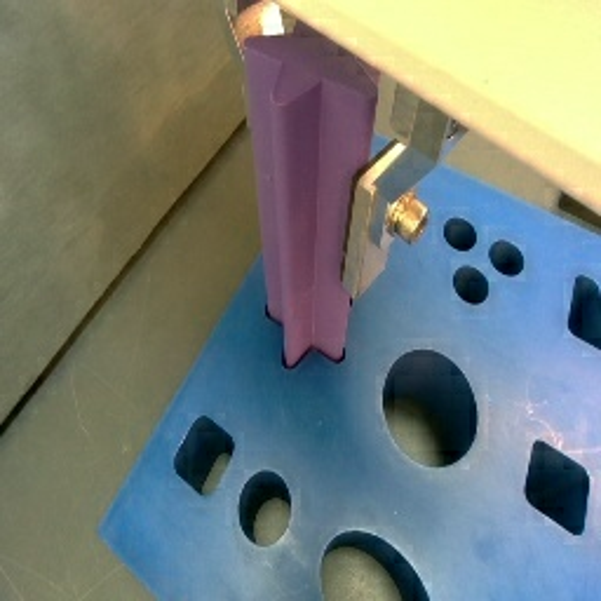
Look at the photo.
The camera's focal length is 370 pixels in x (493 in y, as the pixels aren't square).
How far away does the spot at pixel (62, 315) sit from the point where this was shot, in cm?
Roughly 24 cm
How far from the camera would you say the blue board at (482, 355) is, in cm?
Roughly 18 cm
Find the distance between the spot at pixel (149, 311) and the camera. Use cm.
Roughly 26 cm
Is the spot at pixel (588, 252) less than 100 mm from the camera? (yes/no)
No
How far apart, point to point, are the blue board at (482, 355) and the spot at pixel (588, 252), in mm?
Roughly 83 mm
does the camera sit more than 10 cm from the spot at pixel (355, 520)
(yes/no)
Yes
